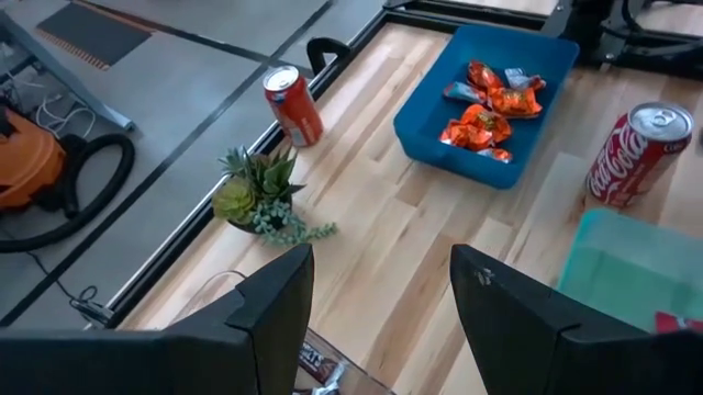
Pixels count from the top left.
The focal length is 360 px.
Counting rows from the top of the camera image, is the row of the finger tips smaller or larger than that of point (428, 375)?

smaller

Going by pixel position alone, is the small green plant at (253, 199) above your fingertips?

yes

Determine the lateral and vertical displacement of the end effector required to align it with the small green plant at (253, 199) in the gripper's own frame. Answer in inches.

5.7 in left, 4.1 in down

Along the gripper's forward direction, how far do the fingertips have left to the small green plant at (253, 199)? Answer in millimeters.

349 mm

